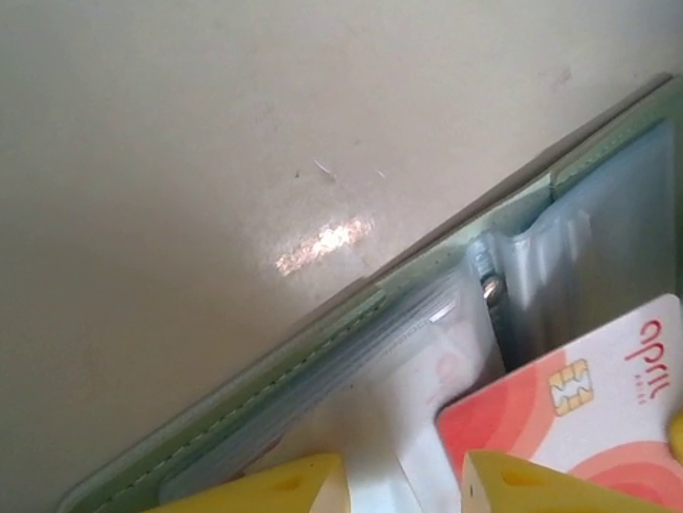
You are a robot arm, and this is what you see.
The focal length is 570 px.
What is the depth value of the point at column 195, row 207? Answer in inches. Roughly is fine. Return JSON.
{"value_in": 3}
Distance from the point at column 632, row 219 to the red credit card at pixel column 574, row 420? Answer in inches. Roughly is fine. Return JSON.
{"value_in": 2}
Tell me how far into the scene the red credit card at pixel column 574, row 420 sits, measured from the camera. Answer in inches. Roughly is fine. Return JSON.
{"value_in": 4}
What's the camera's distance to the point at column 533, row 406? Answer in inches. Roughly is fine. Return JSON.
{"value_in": 4}
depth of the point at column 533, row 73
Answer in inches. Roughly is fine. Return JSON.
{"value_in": 4}
